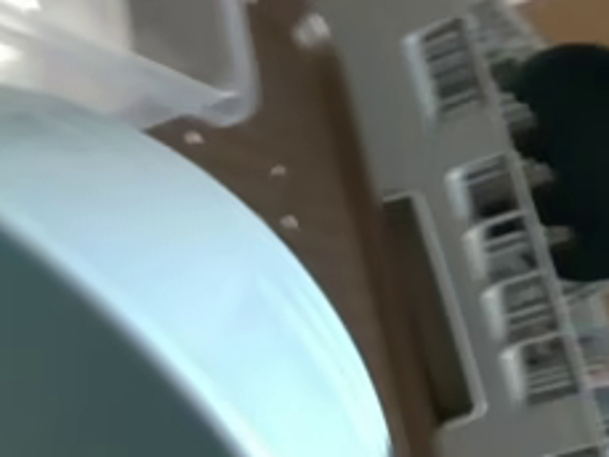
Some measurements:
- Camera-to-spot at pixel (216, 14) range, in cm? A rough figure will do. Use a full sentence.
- Seen from the camera, the spot at pixel (216, 14) lies at a depth of 24 cm.
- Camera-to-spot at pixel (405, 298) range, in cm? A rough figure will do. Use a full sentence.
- Seen from the camera, the spot at pixel (405, 298) lies at a depth of 57 cm.
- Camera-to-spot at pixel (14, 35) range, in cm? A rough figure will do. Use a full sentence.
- Seen from the camera, the spot at pixel (14, 35) lies at a depth of 17 cm.
